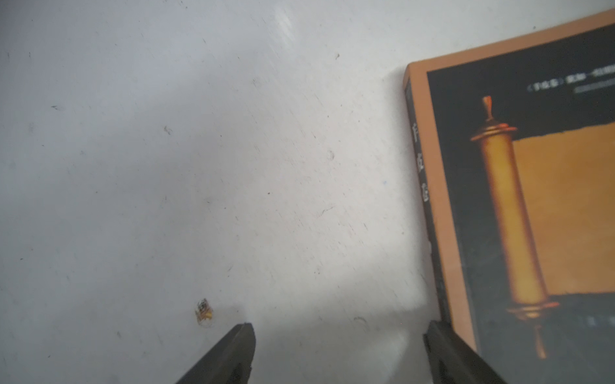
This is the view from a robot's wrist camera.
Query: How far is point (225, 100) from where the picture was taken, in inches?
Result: Roughly 5.1 in.
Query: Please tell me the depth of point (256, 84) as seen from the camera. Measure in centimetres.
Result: 13.0 cm from the camera.
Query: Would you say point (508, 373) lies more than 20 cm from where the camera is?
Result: no
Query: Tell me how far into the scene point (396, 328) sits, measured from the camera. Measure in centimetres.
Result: Roughly 9.7 cm.
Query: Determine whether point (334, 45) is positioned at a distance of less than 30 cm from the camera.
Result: yes
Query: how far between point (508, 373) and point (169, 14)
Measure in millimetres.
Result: Roughly 255 mm in a straight line.
